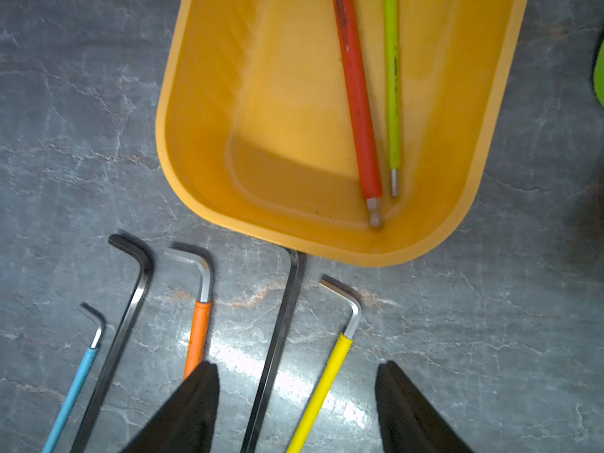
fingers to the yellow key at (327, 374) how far 107mm.
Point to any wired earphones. No wired earphones in this image.
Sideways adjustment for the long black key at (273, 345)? Left: 14mm.
